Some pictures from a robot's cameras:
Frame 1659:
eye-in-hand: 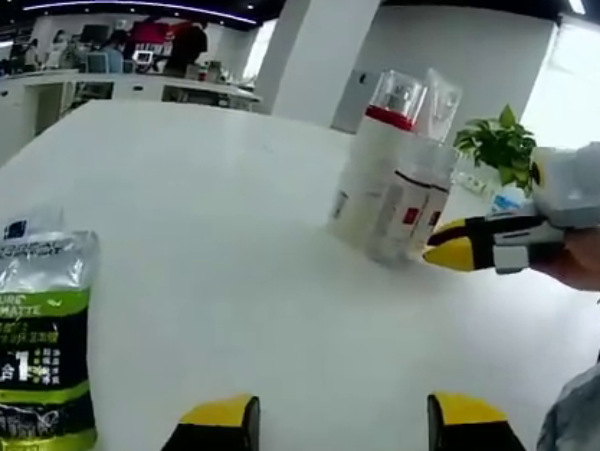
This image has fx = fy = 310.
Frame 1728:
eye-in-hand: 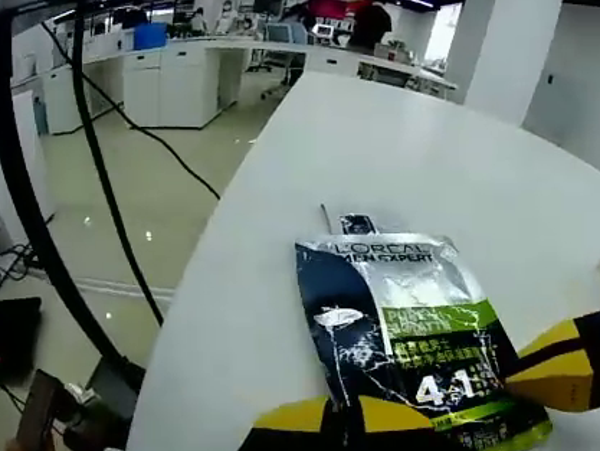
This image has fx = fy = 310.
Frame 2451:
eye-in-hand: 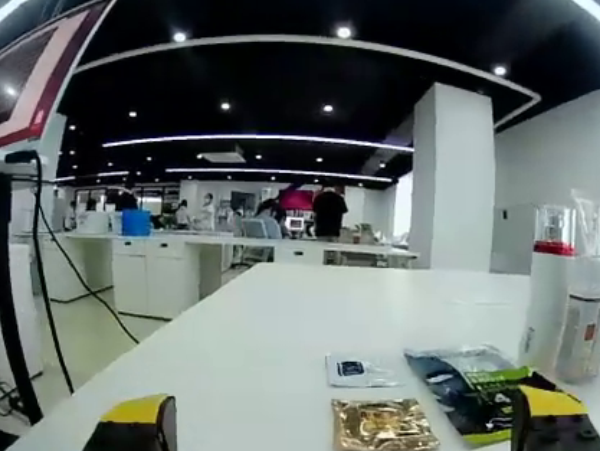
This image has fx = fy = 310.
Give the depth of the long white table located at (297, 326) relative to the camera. ~36.1 centimeters
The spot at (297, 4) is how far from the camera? ~204.4 centimeters
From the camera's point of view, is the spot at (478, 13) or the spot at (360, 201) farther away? the spot at (360, 201)
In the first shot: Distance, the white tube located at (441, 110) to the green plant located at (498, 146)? ~88.4 centimeters
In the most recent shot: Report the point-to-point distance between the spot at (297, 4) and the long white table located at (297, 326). ~258.3 centimeters
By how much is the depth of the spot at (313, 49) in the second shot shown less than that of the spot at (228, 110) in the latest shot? 208.7 centimeters
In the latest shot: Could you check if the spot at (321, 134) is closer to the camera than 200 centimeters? no
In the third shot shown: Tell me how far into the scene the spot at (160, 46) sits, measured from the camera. ~242.7 centimeters
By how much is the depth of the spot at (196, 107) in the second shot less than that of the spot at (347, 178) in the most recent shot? 266.7 centimeters
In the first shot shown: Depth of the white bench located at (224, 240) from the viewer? ~22.9 centimeters
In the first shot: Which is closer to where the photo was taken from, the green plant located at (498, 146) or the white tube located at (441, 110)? the white tube
